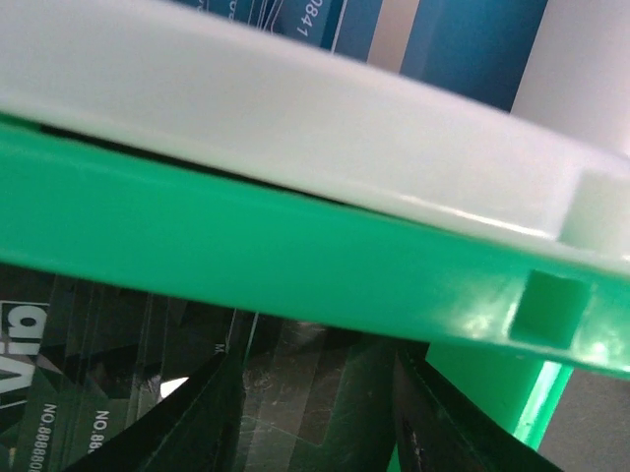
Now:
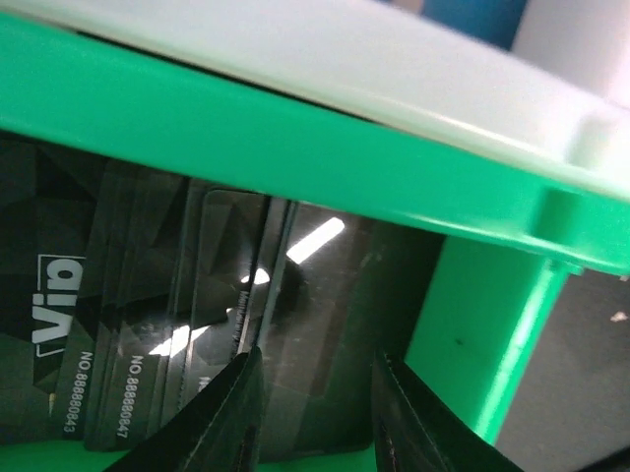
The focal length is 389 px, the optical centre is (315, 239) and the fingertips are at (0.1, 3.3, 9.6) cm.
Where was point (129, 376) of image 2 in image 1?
[93, 432]
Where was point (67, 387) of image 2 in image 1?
[29, 441]
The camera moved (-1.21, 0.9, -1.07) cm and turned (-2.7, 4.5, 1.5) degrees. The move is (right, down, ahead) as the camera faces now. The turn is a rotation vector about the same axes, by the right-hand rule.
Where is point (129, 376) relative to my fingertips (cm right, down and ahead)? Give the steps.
In image 1: (93, 432)
Lens distortion: small
Corrected for the turn = (93, 432) rotated by (2.7, -4.5, -1.5) degrees = (61, 425)
Shift in x = 61 - 129 = -68 px
Pixels from centre = 61 - 315 = -254 px
Depth = (focal length * move right - pixels from centre * move ahead) / shift = (389 * (-1.21) - (-254) * (-1.07)) / (-68) = (-470.69 - 271.78) / (-68) = -742.47 / (-68) = 10.9 cm
Right of the camera = (x - centre x) * depth / focal length = (129 - 315) * 10.9 / 389 = -5.2 cm
Down from the camera = (y - centre y) * depth / focal length = (376 - 239) * 10.9 / 389 = 3.8 cm
From the fingertips = (right, down, depth) - fingertips = (-5.2, 3.8, 10.9) - (0.1, 3.3, 9.6) = (-5.3, 0.5, 1.3) cm
If I closed now, would that point be between the fingertips? no
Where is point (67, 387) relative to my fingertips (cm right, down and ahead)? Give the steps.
In image 1: (29, 441)
Lens distortion: small
Corrected for the turn = (29, 441) rotated by (2.7, -4.5, -1.5) degrees = (-8, 438)
Shift in x = -8 - 67 = -75 px
Pixels from centre = -8 - 315 = -323 px
Depth = (focal length * move right - pixels from centre * move ahead) / shift = (389 * (-1.21) - (-323) * (-1.07)) / (-75) = (-470.69 - 345.61) / (-75) = -816.3 / (-75) = 10.9 cm
Right of the camera: about -7.1 cm
Down from the camera: about 4.2 cm
From the fingertips = (right, down, depth) - fingertips = (-7.1, 4.2, 10.9) - (0.1, 3.3, 9.6) = (-7.2, 0.9, 1.3) cm
If I closed now, would that point be between the fingertips? no
